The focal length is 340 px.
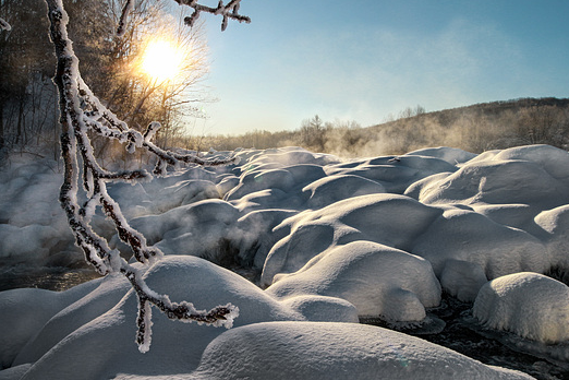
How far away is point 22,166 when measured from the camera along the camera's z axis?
1139 cm

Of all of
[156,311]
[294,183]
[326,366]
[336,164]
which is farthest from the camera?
[336,164]

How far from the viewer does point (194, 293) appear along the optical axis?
7.38 feet

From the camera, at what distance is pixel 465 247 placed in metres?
4.19

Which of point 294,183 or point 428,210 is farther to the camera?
point 294,183

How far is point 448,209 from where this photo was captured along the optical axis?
5.09m

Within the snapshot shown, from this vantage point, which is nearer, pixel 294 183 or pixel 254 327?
pixel 254 327

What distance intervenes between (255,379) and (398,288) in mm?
2528

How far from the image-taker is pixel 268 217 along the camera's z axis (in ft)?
20.6

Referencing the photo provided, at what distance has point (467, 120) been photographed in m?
38.2

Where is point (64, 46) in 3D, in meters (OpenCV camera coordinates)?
(-0.46, -0.30, 0.71)

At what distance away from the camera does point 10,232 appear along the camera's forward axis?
5.92 meters

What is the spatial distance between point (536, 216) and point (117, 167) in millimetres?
14354

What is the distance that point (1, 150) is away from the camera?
38.6 feet

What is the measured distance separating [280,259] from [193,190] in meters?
5.75

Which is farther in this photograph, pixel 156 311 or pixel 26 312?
pixel 26 312

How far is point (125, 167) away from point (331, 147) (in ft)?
46.3

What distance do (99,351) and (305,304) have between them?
1.38m

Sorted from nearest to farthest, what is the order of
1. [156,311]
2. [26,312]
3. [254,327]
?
1. [254,327]
2. [156,311]
3. [26,312]

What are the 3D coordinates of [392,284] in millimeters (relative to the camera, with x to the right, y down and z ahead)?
(1150, 1006, 3556)

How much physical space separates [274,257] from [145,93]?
11395mm

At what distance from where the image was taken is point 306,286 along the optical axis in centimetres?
322

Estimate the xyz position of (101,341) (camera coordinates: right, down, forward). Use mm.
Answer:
(-1036, 858, 1853)
